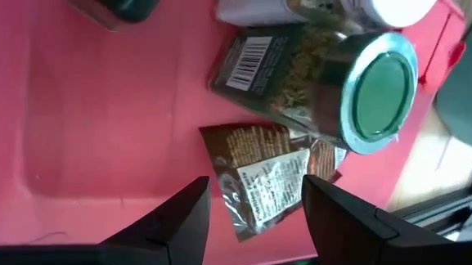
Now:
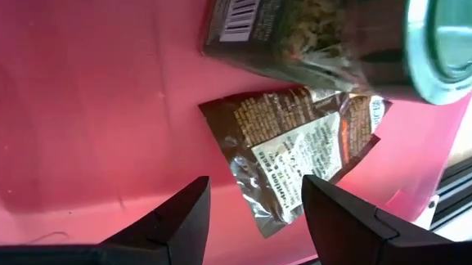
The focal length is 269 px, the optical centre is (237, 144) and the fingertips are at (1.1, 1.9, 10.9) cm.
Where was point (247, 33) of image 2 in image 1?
[247, 86]
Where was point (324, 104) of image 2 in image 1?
[299, 141]
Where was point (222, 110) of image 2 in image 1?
[217, 135]
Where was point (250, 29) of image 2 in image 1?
[250, 83]
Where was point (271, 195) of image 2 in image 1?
[248, 208]
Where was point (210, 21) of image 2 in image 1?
[220, 67]
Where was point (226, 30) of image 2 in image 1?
[231, 78]
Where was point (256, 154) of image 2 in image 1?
[240, 173]
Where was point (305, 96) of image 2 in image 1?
[285, 132]
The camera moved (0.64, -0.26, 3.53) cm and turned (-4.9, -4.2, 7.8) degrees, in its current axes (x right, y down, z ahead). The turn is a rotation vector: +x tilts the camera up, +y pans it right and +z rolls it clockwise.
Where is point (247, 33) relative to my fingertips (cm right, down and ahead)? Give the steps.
Match in image 1: (247, 86)
Lens distortion: small
With the camera's turn undone = (247, 86) rotated by (4.9, 4.2, -7.8) degrees = (257, 59)
Shift in y = 59 - 33 = 26 px
Pixels from centre = 59 - 144 = -85 px
Depth = (focal length * move down - pixels from centre * move ahead) / shift = (269 * (-0.26) - (-85) * 3.53) / 26 = (-69.94 - (-300.05)) / 26 = 230.11 / 26 = 8.9 cm
Right of the camera = (x - centre x) * depth / focal length = (247 - 237) * 8.9 / 269 = 0.3 cm
Down from the camera = (y - centre y) * depth / focal length = (33 - 144) * 8.9 / 269 = -3.7 cm
From the fingertips = (right, down, depth) - fingertips = (0.3, -3.7, 8.9) - (1.1, 1.9, 10.9) = (-0.8, -5.6, -2.0) cm
Between the fingers? no
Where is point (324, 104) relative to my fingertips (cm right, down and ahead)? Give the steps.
Match in image 1: (299, 141)
Lens distortion: small
With the camera's turn undone = (299, 141) rotated by (4.9, 4.2, -7.8) degrees = (318, 108)
Shift in x = 318 - 324 = -6 px, too small to triangulate
Estimated depth ≈ 16.7 cm
Right of the camera = (x - centre x) * depth / focal length = (324 - 237) * 16.7 / 269 = 5.4 cm
Down from the camera = (y - centre y) * depth / focal length = (104 - 144) * 16.7 / 269 = -2.5 cm
From the fingertips = (right, down, depth) - fingertips = (5.4, -2.5, 16.7) - (1.1, 1.9, 10.9) = (4.3, -4.4, 5.8) cm
Between the fingers? no
